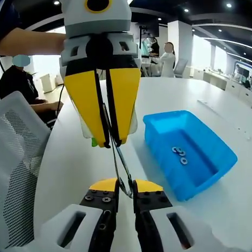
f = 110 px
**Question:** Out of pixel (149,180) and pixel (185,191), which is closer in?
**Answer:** pixel (185,191)

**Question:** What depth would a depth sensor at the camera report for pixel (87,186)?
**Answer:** approximately 0.155 meters

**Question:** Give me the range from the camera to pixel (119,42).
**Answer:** approximately 0.093 meters

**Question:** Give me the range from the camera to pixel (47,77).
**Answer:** approximately 2.836 meters

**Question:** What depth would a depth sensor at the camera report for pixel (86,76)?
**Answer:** approximately 0.070 meters

